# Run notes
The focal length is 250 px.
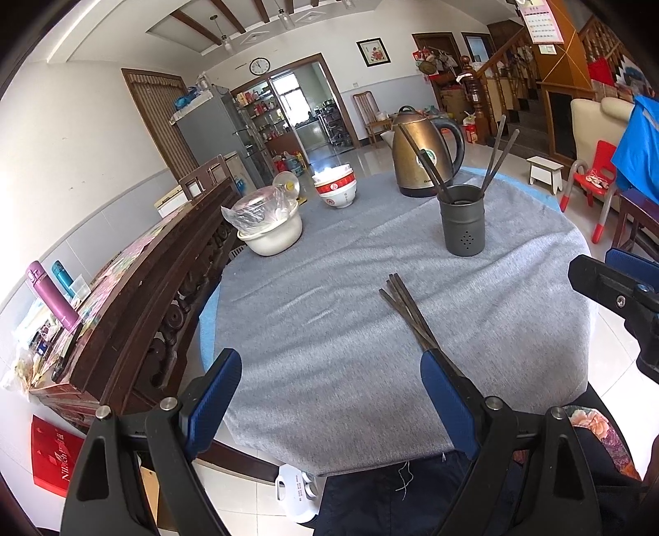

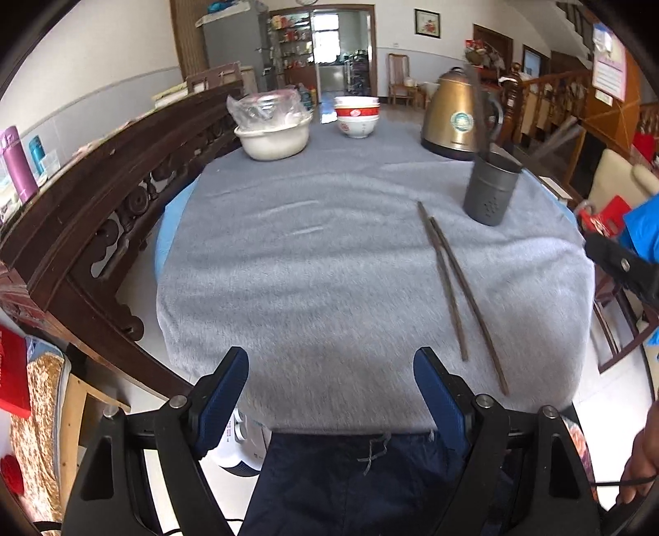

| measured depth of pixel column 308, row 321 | 241 millimeters |
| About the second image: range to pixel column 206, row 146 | 595 millimeters |
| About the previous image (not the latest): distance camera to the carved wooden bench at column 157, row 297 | 448 millimeters |
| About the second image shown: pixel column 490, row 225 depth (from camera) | 330 millimeters |
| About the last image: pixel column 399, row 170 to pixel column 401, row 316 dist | 331 millimeters |
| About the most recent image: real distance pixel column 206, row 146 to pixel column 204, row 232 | 426 millimeters |
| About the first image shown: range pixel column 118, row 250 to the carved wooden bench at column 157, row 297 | 1328 millimeters |
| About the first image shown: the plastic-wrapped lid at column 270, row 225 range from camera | 582 millimeters |
